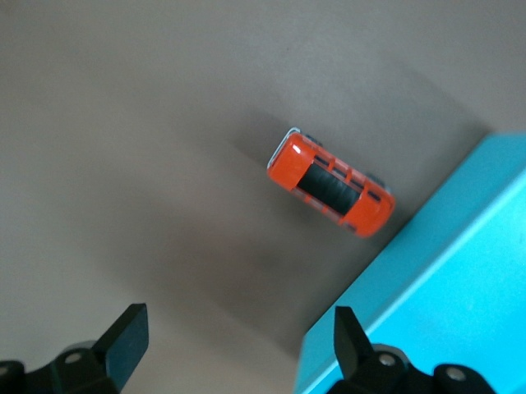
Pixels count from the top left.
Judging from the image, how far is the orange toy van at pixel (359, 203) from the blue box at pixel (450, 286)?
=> 6.4 inches
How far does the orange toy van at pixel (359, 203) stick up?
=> 2.3 inches
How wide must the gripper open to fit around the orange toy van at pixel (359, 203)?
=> 2.0 inches
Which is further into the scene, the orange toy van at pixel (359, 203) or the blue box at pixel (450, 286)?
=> the blue box
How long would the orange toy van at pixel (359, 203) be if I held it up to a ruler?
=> 4.5 inches
